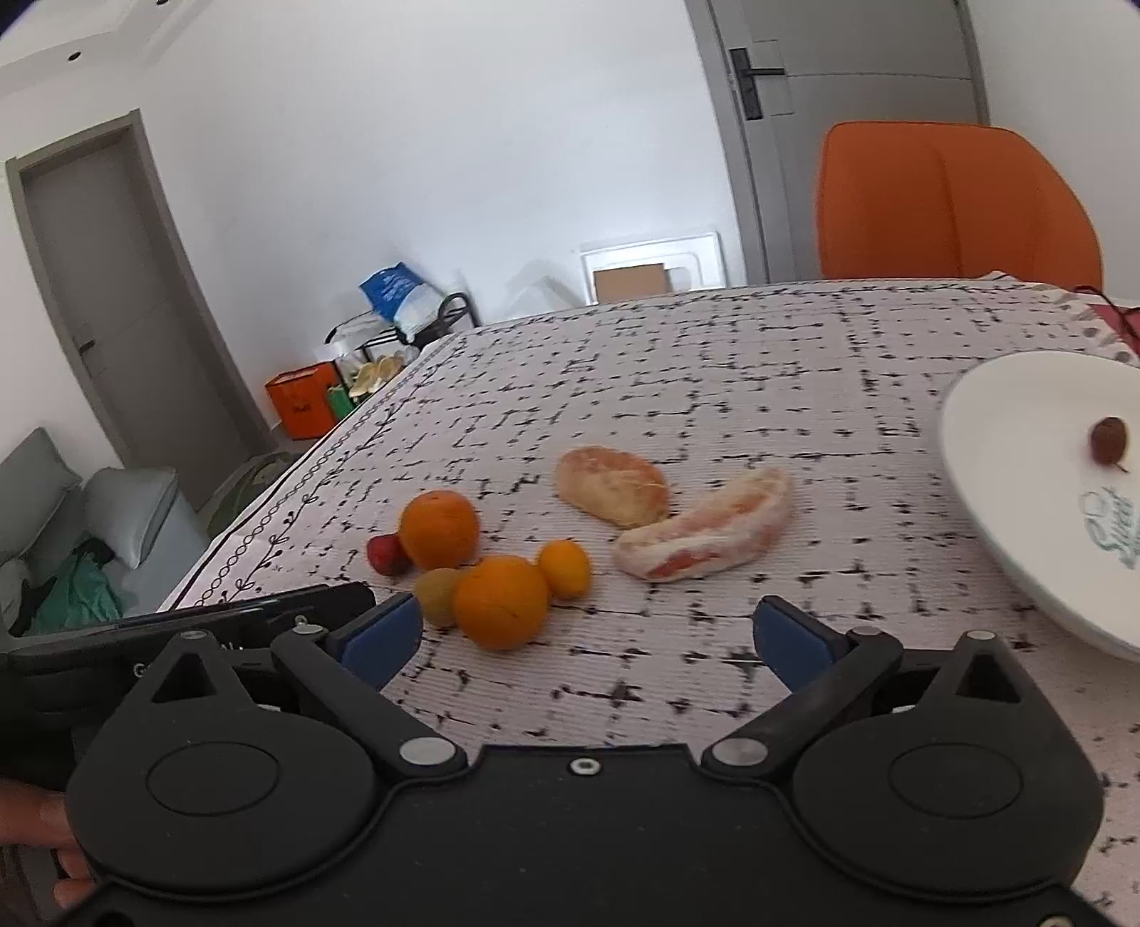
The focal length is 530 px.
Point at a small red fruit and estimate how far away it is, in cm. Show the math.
Position in the image: (385, 552)
Edge pixels: (376, 536), (397, 576)
Size in pixels = √((397 − 376)² + (576 − 536)²) = 45 px
Physical size ≈ 2.3 cm
Distance from the camera = focal length × physical size / size in pixels = 530 × 2.3 / 45 = 27.1 cm
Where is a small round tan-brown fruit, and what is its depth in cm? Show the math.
Position in the image: (433, 590)
Edge pixels: (431, 625), (440, 568)
Size in pixels = √((440 − 431)² + (625 − 568)²) = 58 px
Physical size ≈ 2.5 cm
Distance from the camera = focal length × physical size / size in pixels = 530 × 2.5 / 58 = 22.8 cm
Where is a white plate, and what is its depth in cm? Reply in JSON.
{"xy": [1015, 500], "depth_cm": 17.8}
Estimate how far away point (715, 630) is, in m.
0.191
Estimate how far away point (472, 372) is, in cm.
46.9
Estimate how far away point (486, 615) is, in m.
0.193
